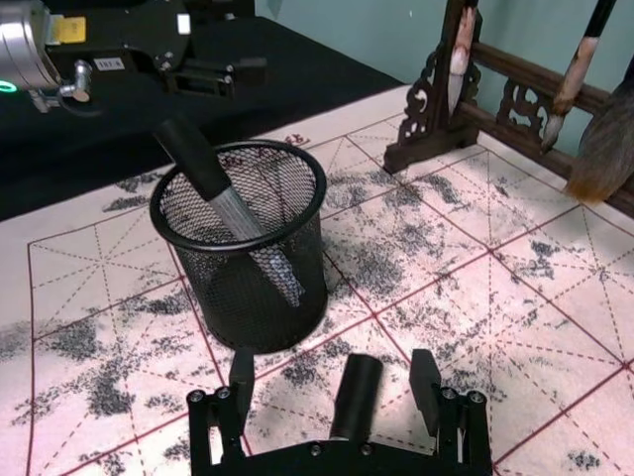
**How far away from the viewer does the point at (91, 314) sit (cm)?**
25.6

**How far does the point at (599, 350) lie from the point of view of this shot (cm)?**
22.1

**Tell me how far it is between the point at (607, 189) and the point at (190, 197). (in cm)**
23.3

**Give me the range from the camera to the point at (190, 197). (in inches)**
8.7

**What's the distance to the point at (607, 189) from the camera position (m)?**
0.213

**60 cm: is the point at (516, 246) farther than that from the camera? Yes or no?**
no

